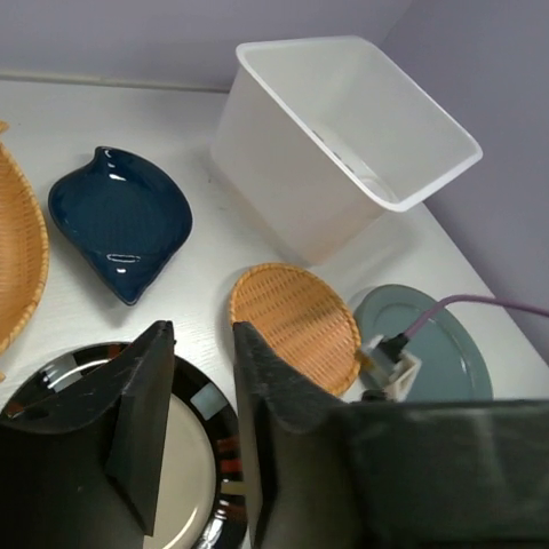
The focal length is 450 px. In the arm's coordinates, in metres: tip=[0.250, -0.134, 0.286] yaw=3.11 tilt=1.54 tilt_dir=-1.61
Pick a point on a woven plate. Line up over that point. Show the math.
Woven plate: pixel (308, 325)
Spot straight below the gripper: (75, 495)
Offset right in the image ≈ 0.238 m
Offset up in the image ≈ 0.209 m
Image right, in the arm's axes = (cos(yaw), sin(yaw)) = (cos(3.11), sin(3.11)) = (-1.000, 0.032)
Image up, in the arm's axes = (-sin(yaw), cos(yaw)) = (-0.032, -1.000)
Move = offset right × image right + offset up × image up = 0.238 × (-1.000, 0.032) + 0.209 × (-0.032, -1.000) = (-0.245, -0.201) m
New position = tip + move = (0.250, -0.134) + (-0.245, -0.201) = (0.005, -0.335) m
Distance to move = √((-0.245)² + (-0.201)²) = 0.317 m
Lined up before moving (within 0.02 m)? 0.317 ≥ 0.02, so no
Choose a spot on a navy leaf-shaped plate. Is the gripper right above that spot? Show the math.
Navy leaf-shaped plate: pixel (119, 208)
Spot straight below the gripper: (75, 495)
Offset right in the image ≈ -0.009 m (as if seen from straight overhead; perspective puts the point's pixel right of the landing spot)
Offset up in the image ≈ 0.296 m
Image right, in the arm's axes = (cos(yaw), sin(yaw)) = (cos(3.11), sin(3.11)) = (-1.000, 0.032)
Image up, in the arm's axes = (-sin(yaw), cos(yaw)) = (-0.032, -1.000)
Move = offset right × image right + offset up × image up = -0.009 × (-1.000, 0.032) + 0.296 × (-0.032, -1.000) = (0.000, -0.296) m
New position = tip + move = (0.250, -0.134) + (0.000, -0.296) = (0.250, -0.430) m
Distance to move = √(0.000² + (-0.296)²) = 0.296 m
Lined up (within 0.02 m)? 0.296 ≥ 0.02, so no
